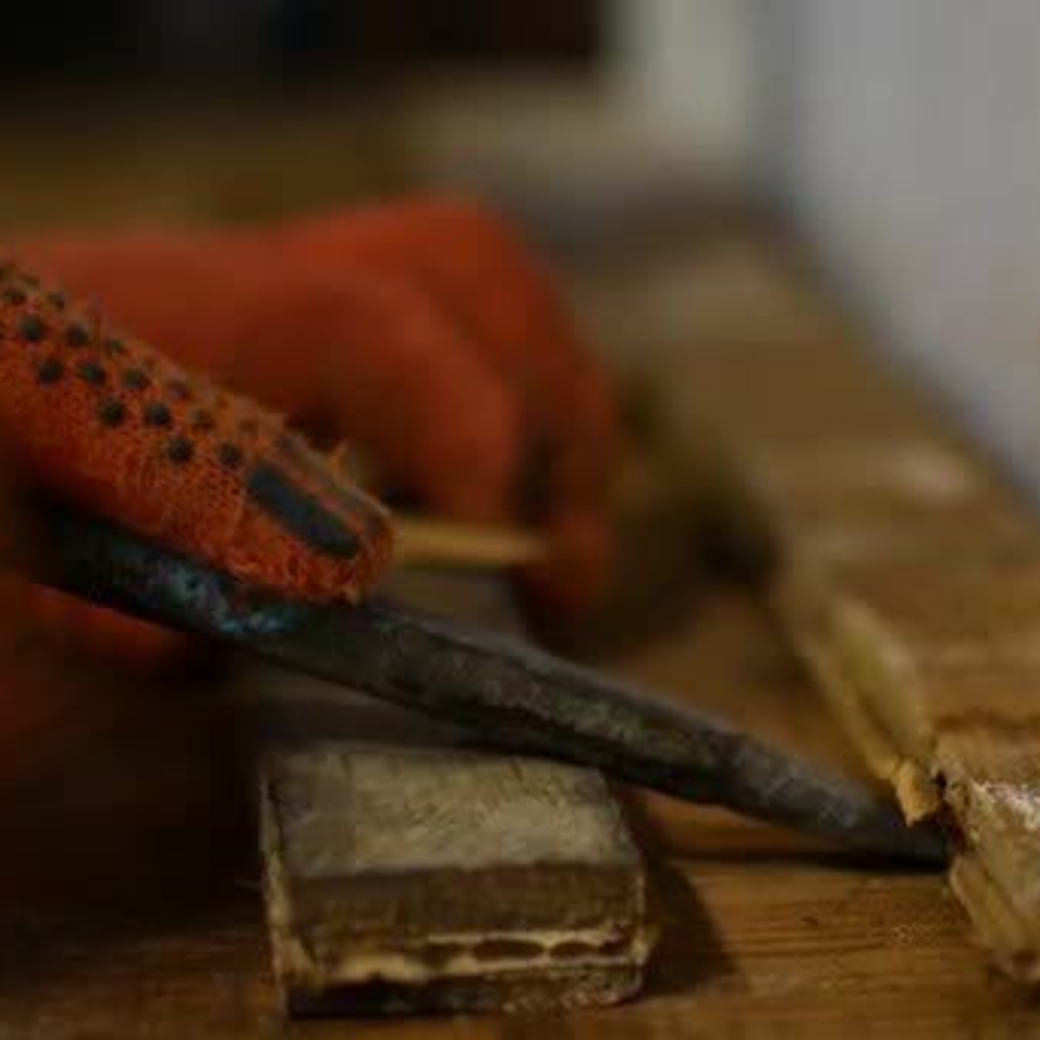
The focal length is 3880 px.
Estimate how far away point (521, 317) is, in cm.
84.8
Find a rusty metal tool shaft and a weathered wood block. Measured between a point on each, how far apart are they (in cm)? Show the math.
Rusty metal tool shaft: pixel (481, 688), depth ≈ 65.2 cm
Weathered wood block: pixel (1026, 691), depth ≈ 69.6 cm
Gap across the image ≈ 9.5 cm
Depth gap = 69.6 - 65.2 = 4.4 cm
Straight-line distance = √(gap across the image² + depth gap²) = √(9.5² + 4.4²) = 10.5 cm
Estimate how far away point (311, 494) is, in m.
0.632
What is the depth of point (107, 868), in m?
0.667
